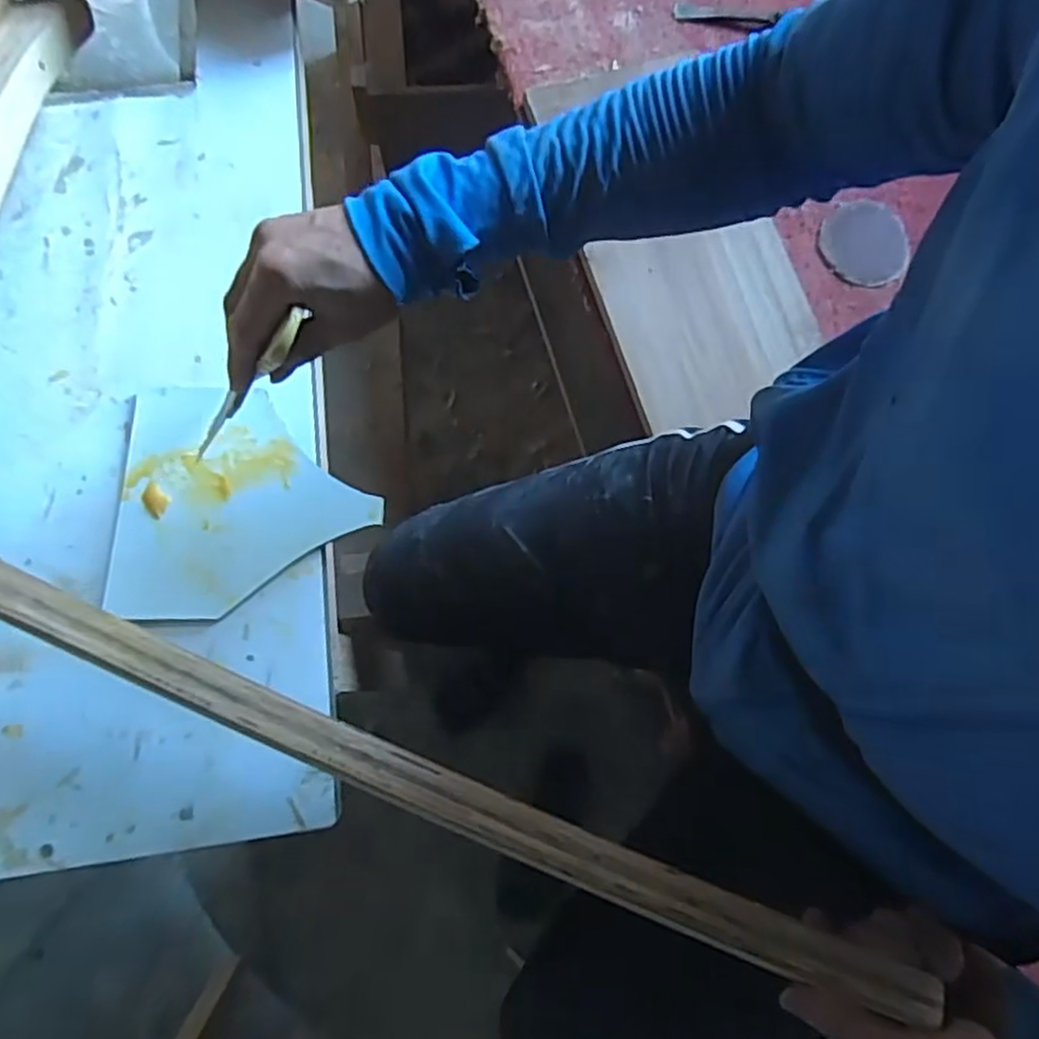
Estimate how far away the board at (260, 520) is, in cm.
56.4
